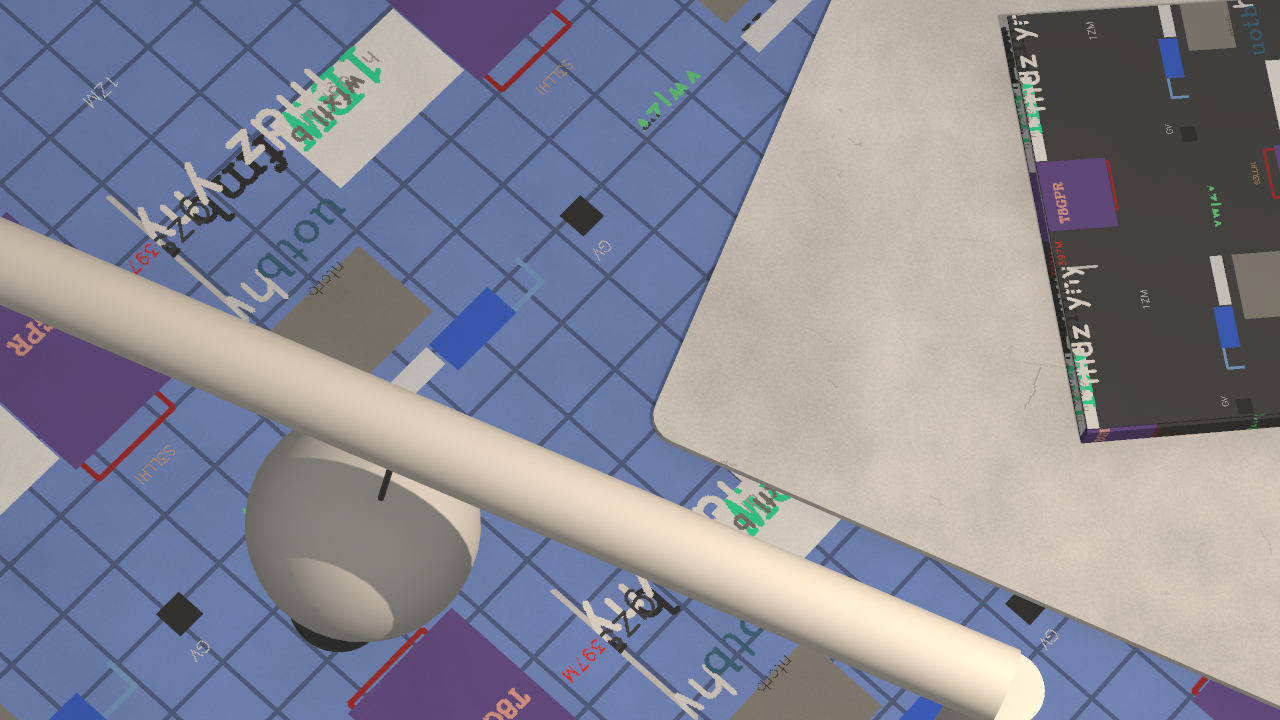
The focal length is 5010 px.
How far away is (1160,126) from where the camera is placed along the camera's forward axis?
5.047 ft

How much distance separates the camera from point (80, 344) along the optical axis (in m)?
1.467

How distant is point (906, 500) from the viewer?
1.487m

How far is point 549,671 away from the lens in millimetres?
1451

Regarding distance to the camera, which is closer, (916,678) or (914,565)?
(916,678)

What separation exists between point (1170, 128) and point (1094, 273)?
57mm

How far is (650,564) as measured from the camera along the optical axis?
1.140 m

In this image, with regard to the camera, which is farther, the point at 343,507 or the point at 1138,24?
the point at 1138,24

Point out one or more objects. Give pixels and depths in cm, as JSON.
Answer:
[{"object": "bulb", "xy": [354, 545], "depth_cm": 118.5}]

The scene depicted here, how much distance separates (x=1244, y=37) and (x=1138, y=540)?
0.170 metres

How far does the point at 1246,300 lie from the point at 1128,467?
0.065 metres

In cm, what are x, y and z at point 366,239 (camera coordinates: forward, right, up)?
(149.4, -8.2, 3.6)

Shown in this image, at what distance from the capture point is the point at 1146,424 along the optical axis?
4.918 feet

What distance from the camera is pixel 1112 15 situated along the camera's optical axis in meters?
1.550

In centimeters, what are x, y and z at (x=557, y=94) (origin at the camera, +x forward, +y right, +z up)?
(152.3, -2.5, 8.1)

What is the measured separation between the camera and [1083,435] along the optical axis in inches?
59.05

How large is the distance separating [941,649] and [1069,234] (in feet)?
1.311
